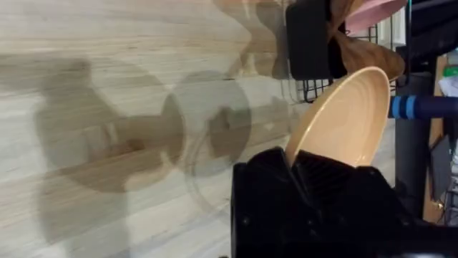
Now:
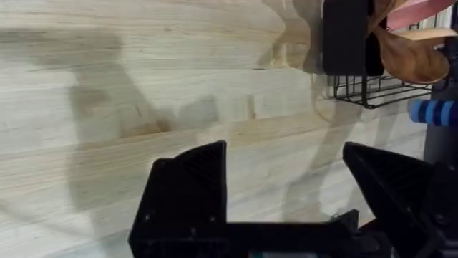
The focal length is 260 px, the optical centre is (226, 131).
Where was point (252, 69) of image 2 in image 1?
[222, 80]
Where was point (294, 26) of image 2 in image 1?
[259, 36]
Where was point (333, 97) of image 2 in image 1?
[304, 100]
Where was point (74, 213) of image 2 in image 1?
[43, 248]
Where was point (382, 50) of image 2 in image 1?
[343, 53]
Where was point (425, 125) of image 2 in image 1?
[393, 119]
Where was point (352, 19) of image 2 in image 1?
[313, 26]
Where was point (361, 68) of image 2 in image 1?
[326, 71]
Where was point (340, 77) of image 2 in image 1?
[309, 81]
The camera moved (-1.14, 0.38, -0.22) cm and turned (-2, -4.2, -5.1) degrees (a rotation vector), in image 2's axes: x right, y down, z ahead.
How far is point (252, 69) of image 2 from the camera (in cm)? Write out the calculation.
Same point in image 1: (222, 80)
Lens distortion: small
Corrected for the turn = (222, 80) rotated by (2, 4.2, 5.1) degrees = (246, 71)
Shift in x = 246 - 252 = -6 px, too small to triangulate
Depth ~ 46.5 cm
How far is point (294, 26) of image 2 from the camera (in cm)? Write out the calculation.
Same point in image 1: (259, 36)
Lens distortion: small
Corrected for the turn = (259, 36) rotated by (2, 4.2, 5.1) degrees = (288, 29)
Shift in x = 288 - 294 = -6 px, too small to triangulate
Depth ~ 50.3 cm
